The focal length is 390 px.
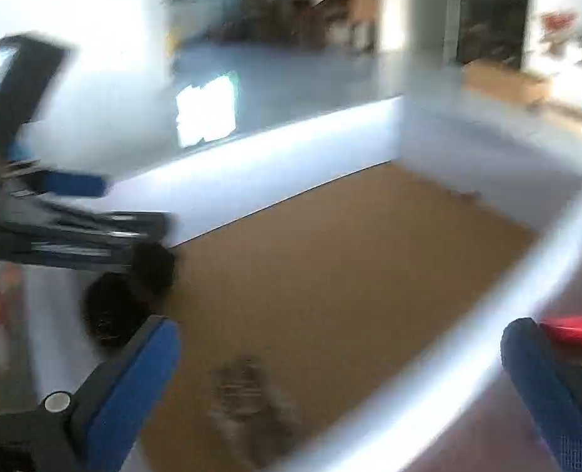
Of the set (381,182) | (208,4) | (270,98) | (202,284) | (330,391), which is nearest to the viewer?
(330,391)

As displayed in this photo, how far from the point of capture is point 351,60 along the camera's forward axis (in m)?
3.57

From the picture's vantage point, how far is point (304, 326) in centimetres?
31.1

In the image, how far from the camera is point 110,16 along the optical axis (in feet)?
4.93

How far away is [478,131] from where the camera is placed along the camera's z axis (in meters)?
0.41

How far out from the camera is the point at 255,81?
307.5 cm

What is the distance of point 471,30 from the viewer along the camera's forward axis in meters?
2.84

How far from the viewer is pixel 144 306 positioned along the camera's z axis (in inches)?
12.86

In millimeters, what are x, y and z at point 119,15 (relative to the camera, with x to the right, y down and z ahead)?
(-880, -1050, 1529)

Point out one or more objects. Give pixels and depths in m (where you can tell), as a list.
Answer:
- blurred glittery clip (247, 397): 0.258 m
- white-walled tray (461, 343)

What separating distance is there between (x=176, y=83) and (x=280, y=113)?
4.477 ft

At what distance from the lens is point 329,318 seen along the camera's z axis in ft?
1.03

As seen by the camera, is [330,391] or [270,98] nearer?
[330,391]

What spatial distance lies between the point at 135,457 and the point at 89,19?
6.281 ft

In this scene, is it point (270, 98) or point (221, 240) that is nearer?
point (221, 240)

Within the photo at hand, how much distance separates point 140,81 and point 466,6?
9.347ft

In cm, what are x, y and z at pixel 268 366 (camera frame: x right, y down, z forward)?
(-1.8, 9.9, 28.0)

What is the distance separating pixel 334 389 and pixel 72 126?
2.04m
